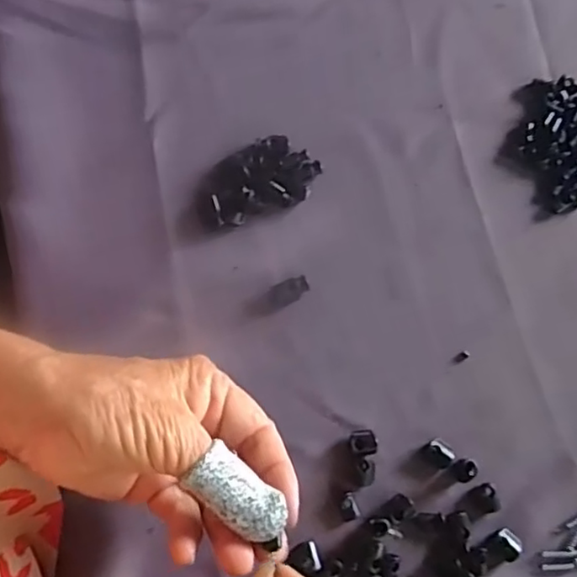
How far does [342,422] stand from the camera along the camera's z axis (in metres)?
0.329

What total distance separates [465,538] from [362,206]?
0.189m

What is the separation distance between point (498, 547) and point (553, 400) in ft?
0.279

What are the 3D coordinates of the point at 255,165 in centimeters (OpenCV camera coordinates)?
(-2.0, -7.3, 35.9)

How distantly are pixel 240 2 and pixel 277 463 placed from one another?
0.954ft

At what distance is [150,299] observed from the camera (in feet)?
1.118

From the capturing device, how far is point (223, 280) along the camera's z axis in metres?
0.345

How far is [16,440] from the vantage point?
248 millimetres

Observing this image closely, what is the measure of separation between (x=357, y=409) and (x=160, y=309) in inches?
4.85

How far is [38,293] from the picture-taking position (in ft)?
1.098

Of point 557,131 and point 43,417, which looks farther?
point 557,131

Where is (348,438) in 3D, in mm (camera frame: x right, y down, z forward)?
(33, 81, 327)

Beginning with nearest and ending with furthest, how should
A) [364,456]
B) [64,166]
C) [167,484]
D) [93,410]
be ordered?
[93,410] → [167,484] → [364,456] → [64,166]

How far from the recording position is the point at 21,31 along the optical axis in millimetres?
375

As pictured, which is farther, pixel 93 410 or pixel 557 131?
pixel 557 131

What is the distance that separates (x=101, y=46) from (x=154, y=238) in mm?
130

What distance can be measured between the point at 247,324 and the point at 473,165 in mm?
169

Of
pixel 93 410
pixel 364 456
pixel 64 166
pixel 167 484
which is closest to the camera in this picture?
pixel 93 410

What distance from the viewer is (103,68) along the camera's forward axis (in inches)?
14.65

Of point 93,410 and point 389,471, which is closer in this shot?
point 93,410

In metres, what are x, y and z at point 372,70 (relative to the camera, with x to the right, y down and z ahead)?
(0.053, -0.139, 0.387)

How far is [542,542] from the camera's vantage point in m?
0.318

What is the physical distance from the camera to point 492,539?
31.4cm
